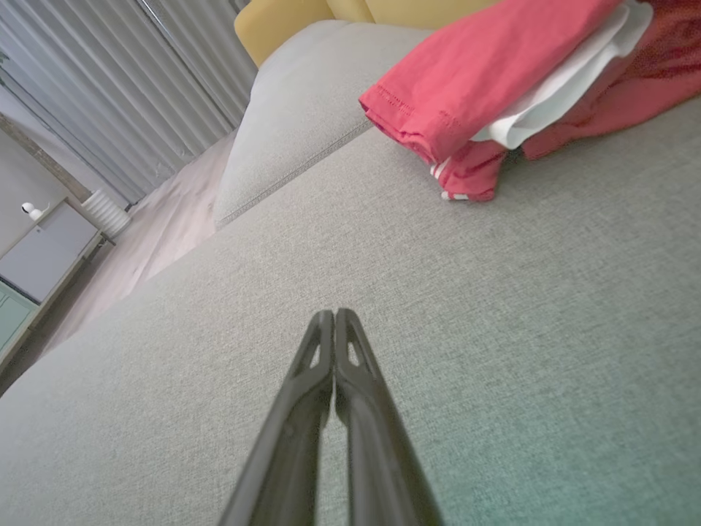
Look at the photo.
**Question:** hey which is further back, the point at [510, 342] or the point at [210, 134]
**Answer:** The point at [210, 134]

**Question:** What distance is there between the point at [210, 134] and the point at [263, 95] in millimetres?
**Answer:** ~2729 mm

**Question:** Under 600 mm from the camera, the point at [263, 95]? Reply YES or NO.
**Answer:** NO

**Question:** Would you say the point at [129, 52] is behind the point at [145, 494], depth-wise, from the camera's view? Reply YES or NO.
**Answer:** YES

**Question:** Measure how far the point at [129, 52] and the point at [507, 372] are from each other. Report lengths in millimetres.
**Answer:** ~4030 mm

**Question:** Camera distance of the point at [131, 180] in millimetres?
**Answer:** ~3699 mm

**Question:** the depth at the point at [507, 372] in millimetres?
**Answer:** ~145 mm

